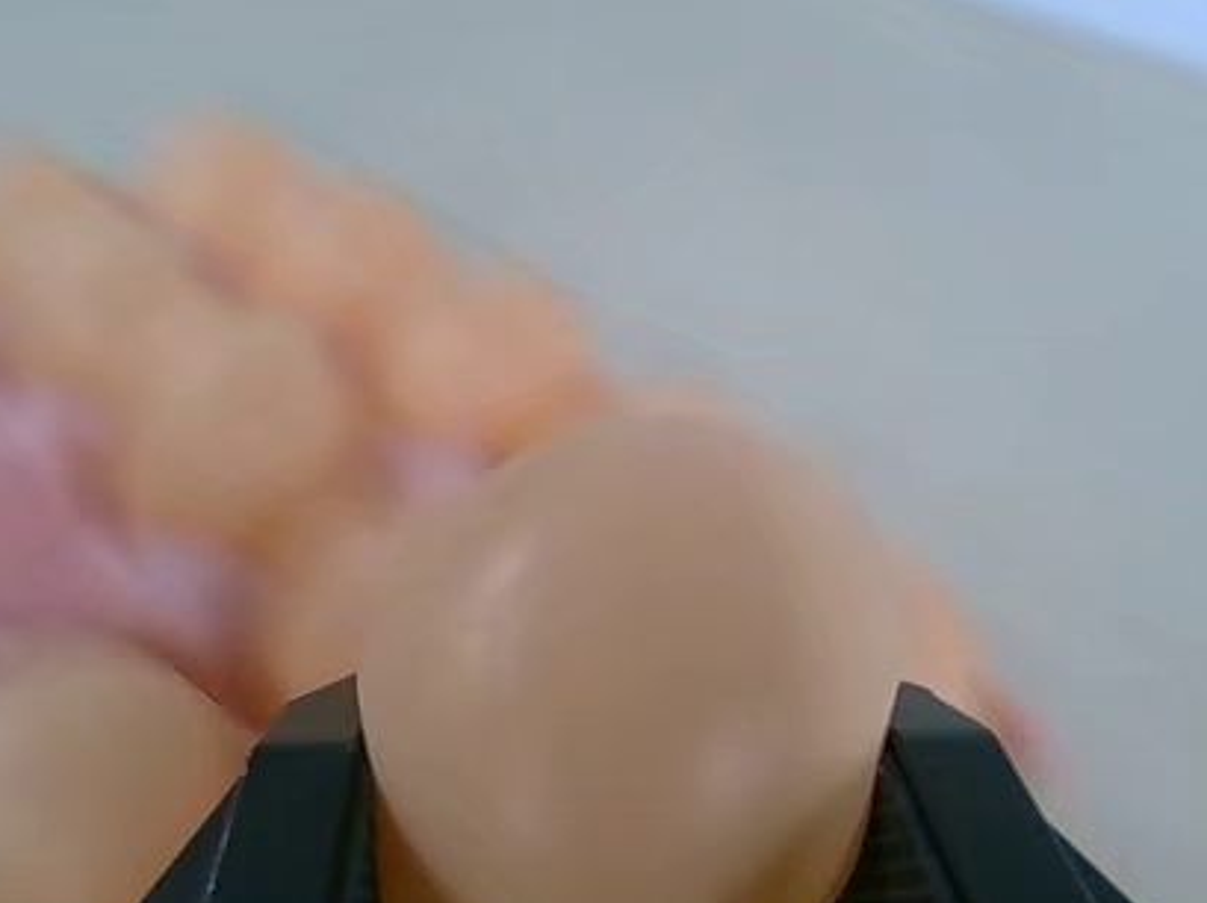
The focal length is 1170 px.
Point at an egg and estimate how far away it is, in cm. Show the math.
Pixel: (633, 653)
Edge pixels: (363, 654), (870, 794)
Span in the image = √((870 − 363)² + (794 − 654)²) = 526 px
Real span ≈ 3.4 cm
Distance from the camera = focal length × real span ÷ span in the image = 1170 × 3.4 ÷ 526 = 7.6 cm
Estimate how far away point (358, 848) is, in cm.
6.9
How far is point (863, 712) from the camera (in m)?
0.075
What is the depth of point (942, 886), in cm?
6.5
